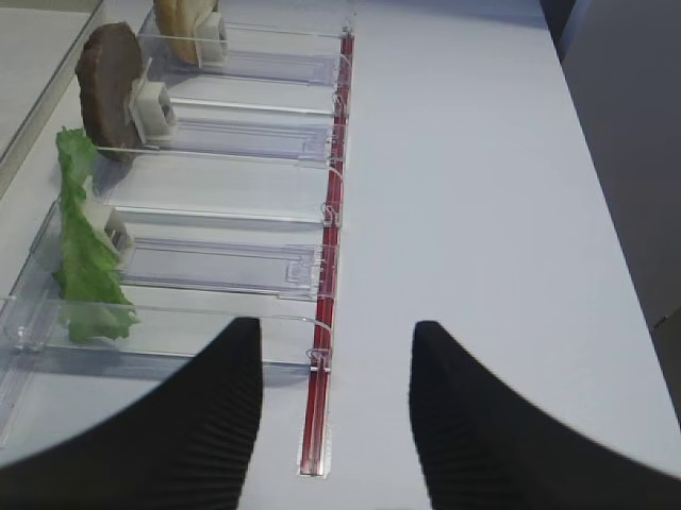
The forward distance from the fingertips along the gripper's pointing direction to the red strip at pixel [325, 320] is 17.2 centimetres.
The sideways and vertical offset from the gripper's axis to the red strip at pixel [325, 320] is 1.0 centimetres left and 9.5 centimetres down.
